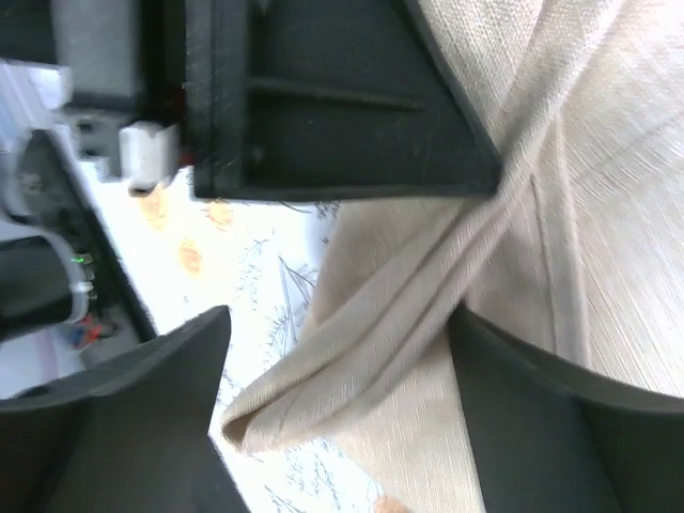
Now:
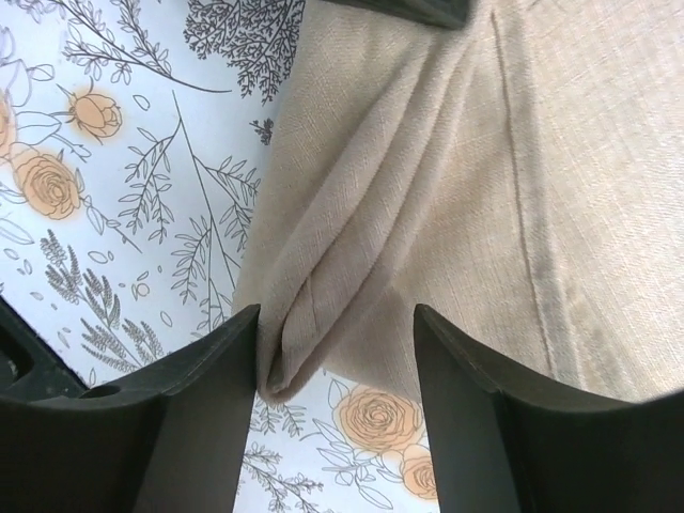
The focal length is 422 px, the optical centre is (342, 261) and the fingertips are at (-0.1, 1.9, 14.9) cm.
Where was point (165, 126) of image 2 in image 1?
[264, 232]
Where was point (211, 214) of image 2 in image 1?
[289, 306]
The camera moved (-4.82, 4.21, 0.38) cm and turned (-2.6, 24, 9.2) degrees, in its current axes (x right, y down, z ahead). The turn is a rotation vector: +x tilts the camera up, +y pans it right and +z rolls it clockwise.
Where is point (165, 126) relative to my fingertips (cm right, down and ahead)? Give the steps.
In image 1: (264, 232)
Lens distortion: small
Without the rotation = (264, 232) rotated by (2.6, -24, -9.2) degrees = (46, 237)
Shift in x = 46 - 165 = -119 px
Pixels from centre = 46 - 342 = -296 px
Depth = (focal length * move right - pixels from centre * move ahead) / shift = (422 * (-4.82) - (-296) * 0.38) / (-119) = (-2034.04 - (-112.48)) / (-119) = -1921.56 / (-119) = 16.1 cm
Right of the camera = (x - centre x) * depth / focal length = (165 - 342) * 16.1 / 422 = -6.8 cm
Down from the camera = (y - centre y) * depth / focal length = (126 - 261) * 16.1 / 422 = -5.2 cm
From the fingertips = (right, down, depth) - fingertips = (-6.8, -5.2, 16.1) - (-0.1, 1.9, 14.9) = (-6.7, -7.1, 1.2) cm
If I closed now, would that point be between the fingertips? no
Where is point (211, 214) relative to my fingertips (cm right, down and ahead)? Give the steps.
In image 1: (289, 306)
Lens distortion: small
Without the rotation = (289, 306) rotated by (2.6, -24, -9.2) degrees = (97, 317)
Shift in x = 97 - 211 = -114 px
Pixels from centre = 97 - 342 = -245 px
Depth = (focal length * move right - pixels from centre * move ahead) / shift = (422 * (-4.82) - (-245) * 0.38) / (-114) = (-2034.04 - (-93.1)) / (-114) = -1940.94 / (-114) = 17.0 cm
Right of the camera = (x - centre x) * depth / focal length = (211 - 342) * 17.0 / 422 = -5.3 cm
Down from the camera = (y - centre y) * depth / focal length = (214 - 261) * 17.0 / 422 = -1.9 cm
From the fingertips = (right, down, depth) - fingertips = (-5.3, -1.9, 17.0) - (-0.1, 1.9, 14.9) = (-5.2, -3.8, 2.1) cm
If I closed now, would that point be between the fingertips? no
